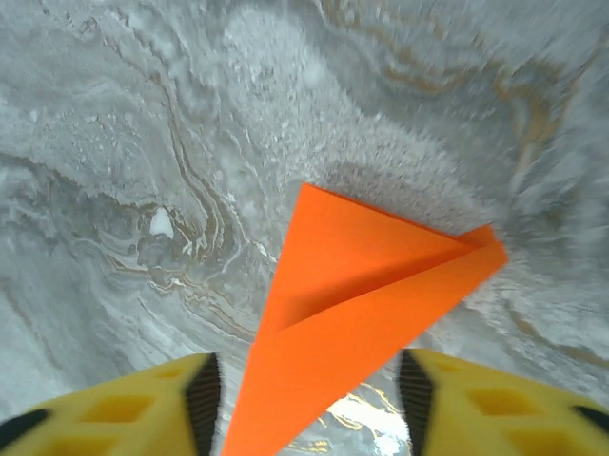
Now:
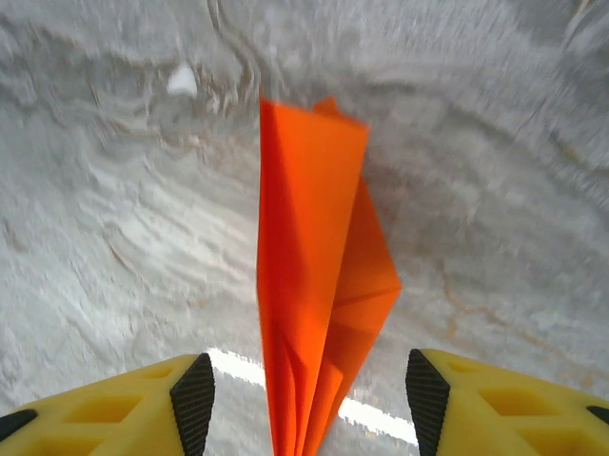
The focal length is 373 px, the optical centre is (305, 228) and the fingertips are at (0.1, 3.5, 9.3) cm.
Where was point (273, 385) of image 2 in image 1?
out of view
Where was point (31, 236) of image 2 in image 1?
[64, 356]
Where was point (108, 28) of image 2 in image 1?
[101, 172]
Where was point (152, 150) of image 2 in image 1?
[144, 288]
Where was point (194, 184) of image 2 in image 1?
[180, 323]
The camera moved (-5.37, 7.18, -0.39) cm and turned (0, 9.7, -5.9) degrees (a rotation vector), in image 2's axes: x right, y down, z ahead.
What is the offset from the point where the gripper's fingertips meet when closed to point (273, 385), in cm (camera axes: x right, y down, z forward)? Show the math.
Match in image 1: out of view, so can't triangulate
Depth ~ 17.5 cm
Right of the camera = (x - centre x) * depth / focal length = (273 - 305) * 17.5 / 373 = -1.5 cm
Down from the camera = (y - centre y) * depth / focal length = (385 - 228) * 17.5 / 373 = 7.4 cm
Offset = (right, down, depth) - fingertips = (-1.5, 7.4, 17.5) - (0.1, 3.5, 9.3) = (-1.6, 3.9, 8.2) cm
If I closed now, would that point be between the fingertips? no
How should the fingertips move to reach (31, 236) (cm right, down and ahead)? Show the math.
Match in image 1: (64, 356)
Lens distortion: small
Corrected for the turn = (64, 356) rotated by (0, -9.7, 5.9) degrees = (-52, 342)
Shift in y = 342 - 236 = 106 px
Pixels from centre = 342 - 228 = 114 px
Depth = (focal length * move down - pixels from centre * move ahead) / shift = (373 * 7.18 - 114 * (-0.39)) / 106 = (2678.14 - (-44.46)) / 106 = 2722.6 / 106 = 25.7 cm
Right of the camera ~ -19.1 cm
Down from the camera ~ 0.5 cm
Offset = (right, down, depth) - fingertips = (-19.1, 0.5, 25.7) - (0.1, 3.5, 9.3) = (-19.2, -3.0, 16.4) cm
If I closed now, would that point be between the fingertips? no
